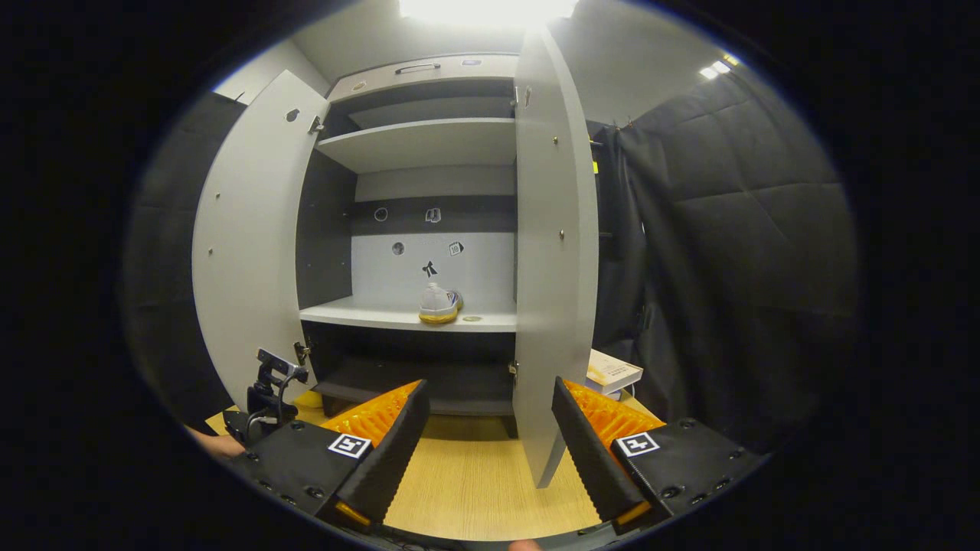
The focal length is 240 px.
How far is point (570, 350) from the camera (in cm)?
16.6
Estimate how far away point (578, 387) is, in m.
0.128
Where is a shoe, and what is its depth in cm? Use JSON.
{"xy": [440, 307], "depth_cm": 40.3}
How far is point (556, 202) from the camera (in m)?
0.195
